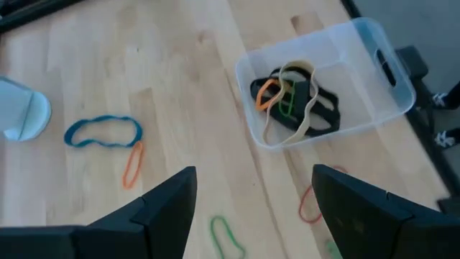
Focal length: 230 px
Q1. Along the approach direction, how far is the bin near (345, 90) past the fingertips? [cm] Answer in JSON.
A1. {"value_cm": 27.5}

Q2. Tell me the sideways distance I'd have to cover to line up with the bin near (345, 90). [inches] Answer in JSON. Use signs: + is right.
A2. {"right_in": 6.7}

